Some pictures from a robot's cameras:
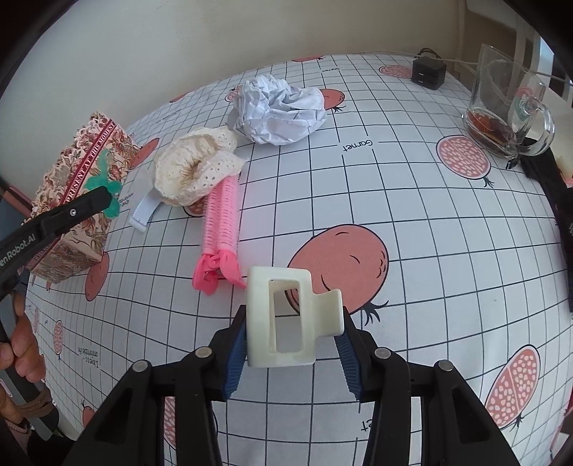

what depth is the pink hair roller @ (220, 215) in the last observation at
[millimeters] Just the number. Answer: 154
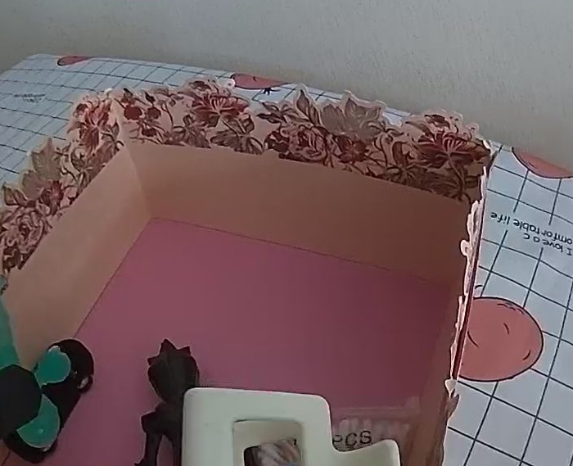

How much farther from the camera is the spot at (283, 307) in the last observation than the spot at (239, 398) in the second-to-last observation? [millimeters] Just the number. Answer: 184
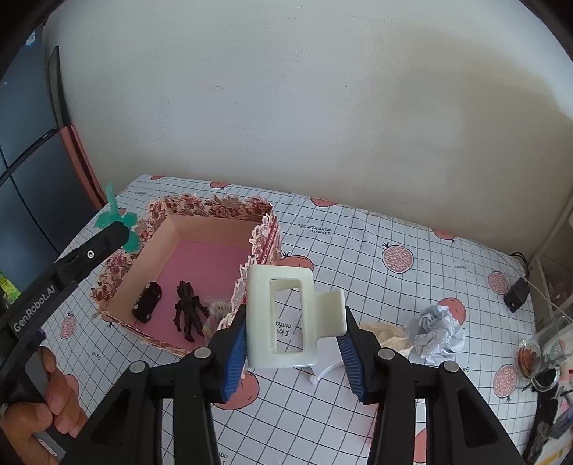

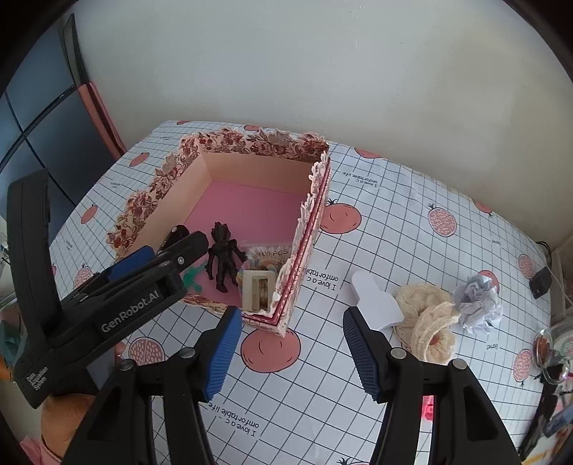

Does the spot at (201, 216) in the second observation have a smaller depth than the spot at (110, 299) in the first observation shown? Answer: No.
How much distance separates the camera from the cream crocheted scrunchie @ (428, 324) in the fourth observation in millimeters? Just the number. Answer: 195
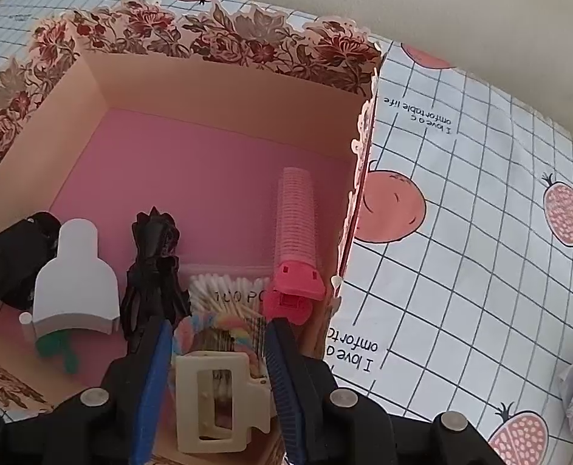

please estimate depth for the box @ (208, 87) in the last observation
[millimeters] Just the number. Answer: 254
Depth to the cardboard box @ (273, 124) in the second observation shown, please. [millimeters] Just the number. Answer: 279
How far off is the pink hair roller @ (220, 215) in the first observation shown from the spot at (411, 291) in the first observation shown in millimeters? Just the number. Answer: 142
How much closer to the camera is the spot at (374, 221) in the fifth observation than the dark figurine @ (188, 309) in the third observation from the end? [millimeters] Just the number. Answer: 41
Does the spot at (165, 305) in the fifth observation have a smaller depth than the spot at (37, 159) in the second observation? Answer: Yes.
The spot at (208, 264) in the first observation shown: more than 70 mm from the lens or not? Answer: Yes.
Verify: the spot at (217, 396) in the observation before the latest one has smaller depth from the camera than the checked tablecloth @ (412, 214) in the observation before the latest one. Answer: Yes.
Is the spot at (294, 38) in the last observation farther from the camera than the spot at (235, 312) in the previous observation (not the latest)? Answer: Yes.
